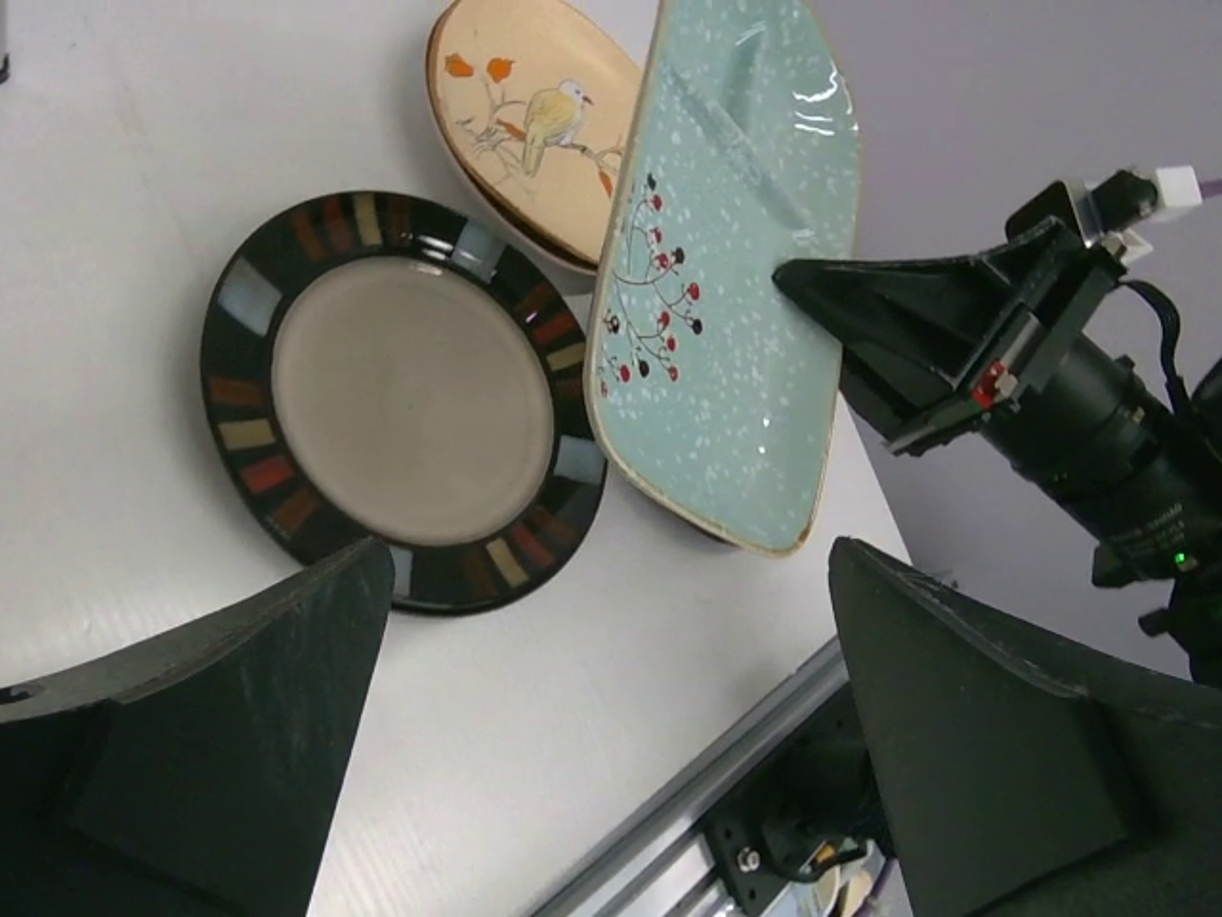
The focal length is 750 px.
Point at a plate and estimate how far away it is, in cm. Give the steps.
Position in the image: (392, 358)
Edge pixels: (365, 191), (434, 612)
Span in the image = sqrt((434 - 365)^2 + (612 - 191)^2) = 427 px
Actual span: about 21.8 cm
Distance = focal length * actual span / span in the image = 750 * 21.8 / 427 = 38.3 cm
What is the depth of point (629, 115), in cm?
56.1
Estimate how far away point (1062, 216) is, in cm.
33.2
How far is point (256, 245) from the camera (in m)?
0.341
